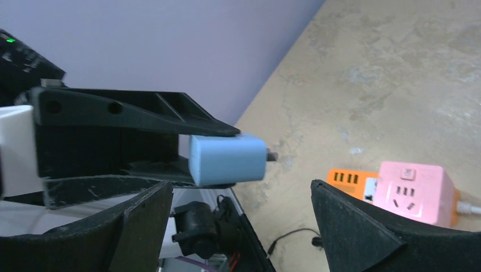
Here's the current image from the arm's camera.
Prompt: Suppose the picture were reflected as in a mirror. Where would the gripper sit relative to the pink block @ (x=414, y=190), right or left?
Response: right

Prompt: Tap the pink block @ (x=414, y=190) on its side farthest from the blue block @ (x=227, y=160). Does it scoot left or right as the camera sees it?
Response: left

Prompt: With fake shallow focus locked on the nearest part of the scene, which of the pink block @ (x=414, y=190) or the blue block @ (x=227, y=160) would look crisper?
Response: the blue block

